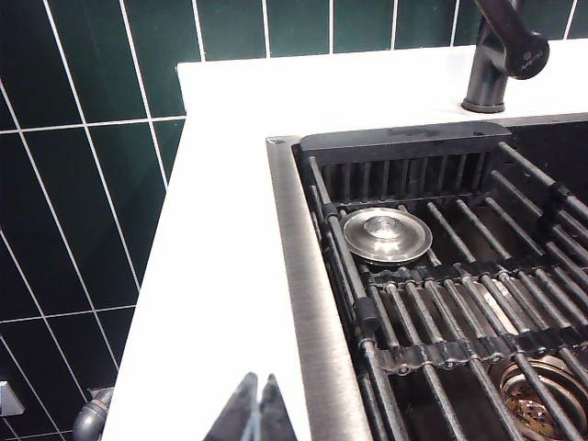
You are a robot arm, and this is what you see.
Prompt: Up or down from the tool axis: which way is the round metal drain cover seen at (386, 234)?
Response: Down.

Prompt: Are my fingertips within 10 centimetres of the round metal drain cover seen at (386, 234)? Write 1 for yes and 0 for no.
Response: 0

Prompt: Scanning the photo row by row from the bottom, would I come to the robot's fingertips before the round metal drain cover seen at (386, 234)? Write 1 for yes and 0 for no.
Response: 1.

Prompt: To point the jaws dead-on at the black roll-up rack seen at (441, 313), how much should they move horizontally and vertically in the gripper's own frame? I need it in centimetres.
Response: 11.3 centimetres to the right and 13.4 centimetres down.

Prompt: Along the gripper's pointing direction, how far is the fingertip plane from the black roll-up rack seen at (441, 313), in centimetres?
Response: 17.8 centimetres.

